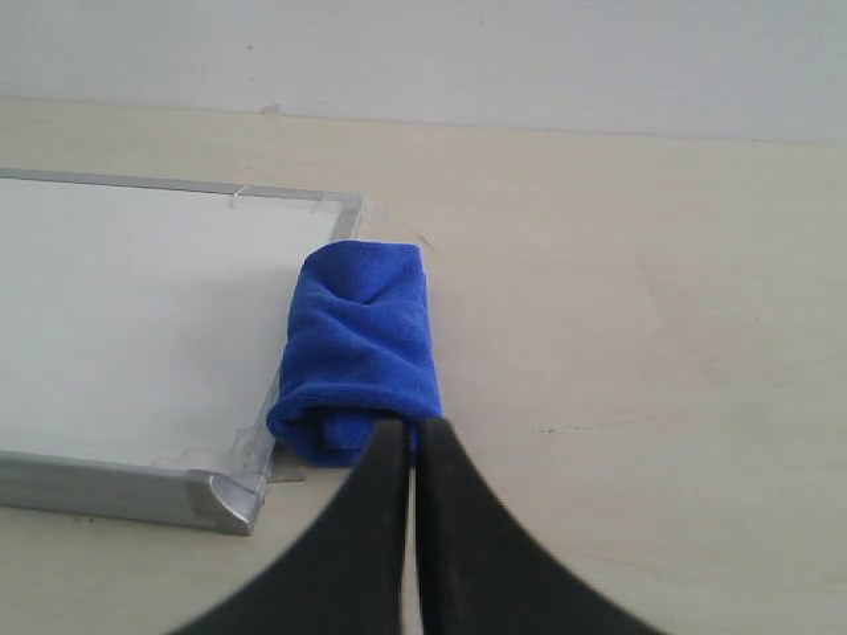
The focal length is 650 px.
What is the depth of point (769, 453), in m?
0.330
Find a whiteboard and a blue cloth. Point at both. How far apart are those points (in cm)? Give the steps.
Whiteboard: at (146, 290), depth ≈ 43.2 cm
Blue cloth: at (357, 357), depth ≈ 30.5 cm
Offset in the image plane ≈ 15.5 cm
Depth offset = 43.2 − 30.5 = 12.7 cm
Distance = √(offset in the image plane² + depth offset²) = √(15.5² + 12.7²) = 20.0 cm
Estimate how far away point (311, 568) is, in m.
0.071
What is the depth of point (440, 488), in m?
0.090
